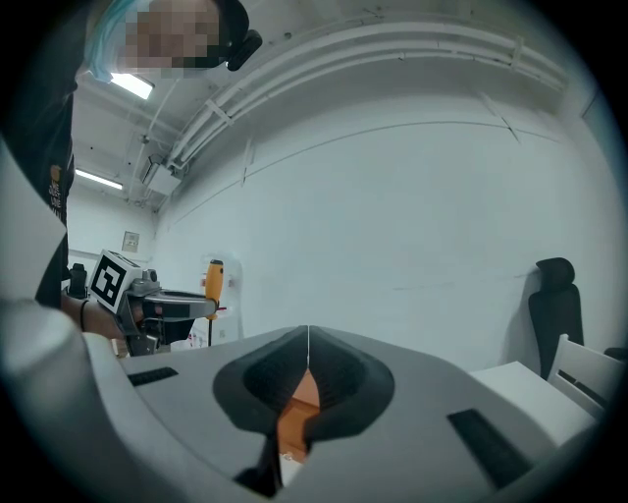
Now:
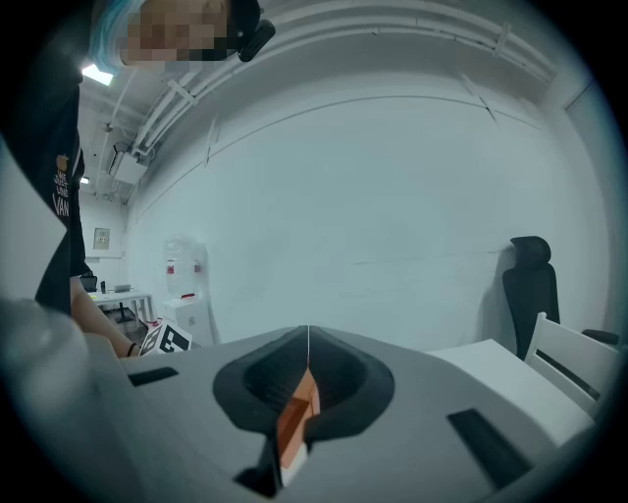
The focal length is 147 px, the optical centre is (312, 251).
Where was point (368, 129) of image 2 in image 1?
[402, 156]
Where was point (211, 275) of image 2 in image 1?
[244, 290]
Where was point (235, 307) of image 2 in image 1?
[268, 324]
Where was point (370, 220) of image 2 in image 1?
[407, 246]
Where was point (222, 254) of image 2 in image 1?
[257, 272]
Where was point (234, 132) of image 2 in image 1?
[269, 154]
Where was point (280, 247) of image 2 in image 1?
[318, 269]
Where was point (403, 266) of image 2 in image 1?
[438, 291]
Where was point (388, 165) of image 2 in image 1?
[422, 192]
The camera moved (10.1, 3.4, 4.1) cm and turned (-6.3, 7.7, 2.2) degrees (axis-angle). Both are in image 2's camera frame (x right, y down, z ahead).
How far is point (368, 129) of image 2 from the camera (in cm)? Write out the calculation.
Match in image 1: (402, 156)
Lens distortion: too large to triangulate
Estimated depth ~ 70.5 cm
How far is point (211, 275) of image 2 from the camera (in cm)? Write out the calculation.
Match in image 1: (244, 290)
Lens distortion: too large to triangulate
Estimated depth ~ 99.1 cm
